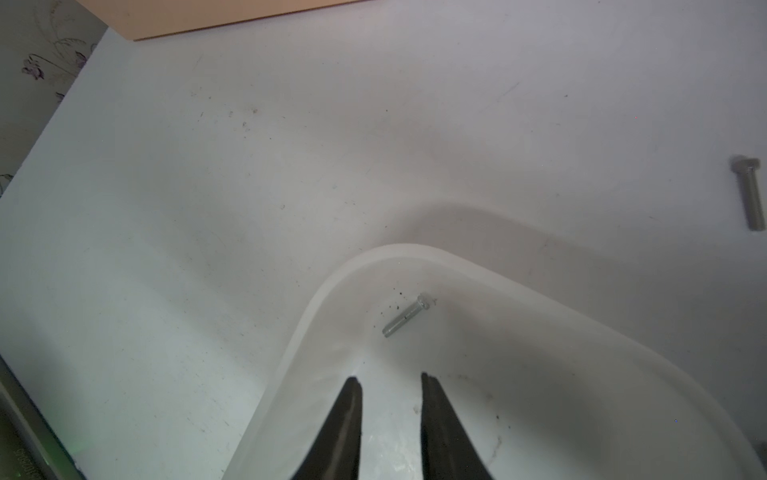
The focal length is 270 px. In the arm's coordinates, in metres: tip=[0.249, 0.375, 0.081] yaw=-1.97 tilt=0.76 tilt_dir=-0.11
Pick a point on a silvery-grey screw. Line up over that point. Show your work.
Silvery-grey screw: pixel (407, 317)
Going straight down, the gripper lands at: (414, 361)
Error right in the picture ≈ -0.005 m
Error up in the picture ≈ 0.024 m
Picture right, in the arm's axes = (cos(yaw), sin(yaw)) = (cos(-1.97), sin(-1.97)) = (-0.389, -0.921)
Picture up, in the arm's axes = (-sin(yaw), cos(yaw)) = (0.921, -0.389)
Move = error right * picture right + error up * picture up = -0.005 * (-0.389, -0.921) + 0.024 * (0.921, -0.389) = (0.024, -0.005) m
Target = tip + move = (0.249, 0.375) + (0.024, -0.005) = (0.273, 0.370) m
Distance to move = sqrt(0.024^2 + (-0.005)^2) = 0.025 m
Lined up before the move (within 0.02 m)? 0.025 >= 0.02, so no
